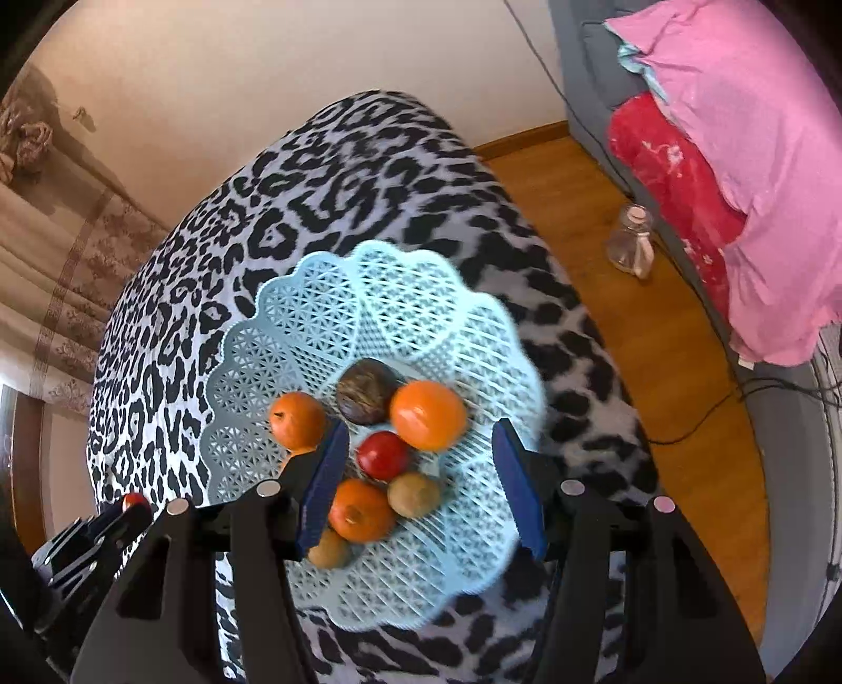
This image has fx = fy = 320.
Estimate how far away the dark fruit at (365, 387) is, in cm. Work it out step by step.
Actual span ≈ 4.0 cm
Opposite edges: (354, 423), (375, 360)
Span in pixels = √((375 − 354)² + (423 − 360)²) = 66 px
Distance from the camera = focal length × actual span ÷ span in pixels = 320 × 4.0 ÷ 66 = 19.4 cm
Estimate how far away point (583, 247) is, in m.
0.910
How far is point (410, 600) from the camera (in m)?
0.126
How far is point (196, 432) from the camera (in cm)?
26.1
